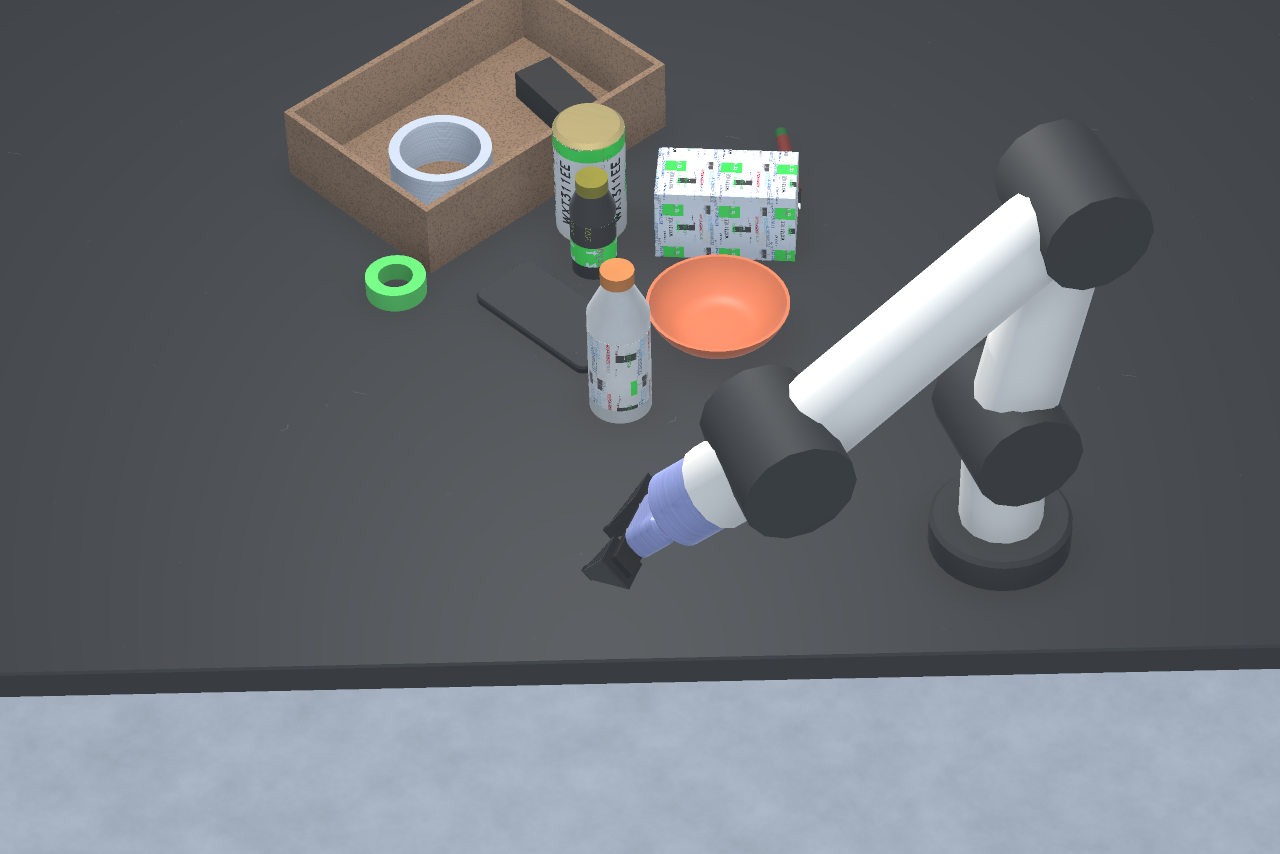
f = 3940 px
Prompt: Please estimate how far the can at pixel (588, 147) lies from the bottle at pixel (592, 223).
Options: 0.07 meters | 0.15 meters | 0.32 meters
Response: 0.07 meters

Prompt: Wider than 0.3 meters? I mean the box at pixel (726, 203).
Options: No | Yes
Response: No

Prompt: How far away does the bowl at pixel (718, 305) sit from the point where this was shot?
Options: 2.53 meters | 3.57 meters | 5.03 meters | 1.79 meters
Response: 3.57 meters

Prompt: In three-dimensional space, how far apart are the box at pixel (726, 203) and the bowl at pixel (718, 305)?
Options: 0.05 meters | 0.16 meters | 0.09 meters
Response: 0.09 meters

